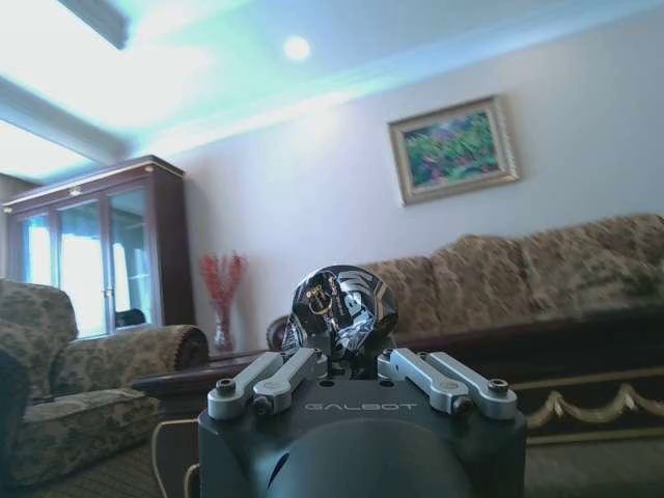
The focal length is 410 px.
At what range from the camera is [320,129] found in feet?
10.740

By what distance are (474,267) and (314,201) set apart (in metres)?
1.313

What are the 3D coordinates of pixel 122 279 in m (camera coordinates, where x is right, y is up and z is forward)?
(-1.589, -0.214, 3.155)

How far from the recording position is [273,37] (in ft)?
9.110

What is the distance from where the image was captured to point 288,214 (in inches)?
127.20

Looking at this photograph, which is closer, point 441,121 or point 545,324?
point 545,324

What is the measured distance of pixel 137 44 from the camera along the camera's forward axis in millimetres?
2654

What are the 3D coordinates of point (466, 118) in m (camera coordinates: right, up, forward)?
(1.012, 0.967, 2.923)

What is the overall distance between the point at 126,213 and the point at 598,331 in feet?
10.877

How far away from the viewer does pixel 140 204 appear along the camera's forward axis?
3.196m

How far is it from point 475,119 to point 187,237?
245.4 cm

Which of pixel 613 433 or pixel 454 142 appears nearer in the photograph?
pixel 613 433

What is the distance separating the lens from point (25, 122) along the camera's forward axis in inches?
120.20

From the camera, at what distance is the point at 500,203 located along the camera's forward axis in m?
2.784

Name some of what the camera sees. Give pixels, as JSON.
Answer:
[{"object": "wrapper", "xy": [342, 305]}]

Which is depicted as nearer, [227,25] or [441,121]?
[227,25]

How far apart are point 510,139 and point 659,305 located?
2.487m

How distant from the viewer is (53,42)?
8.368 ft
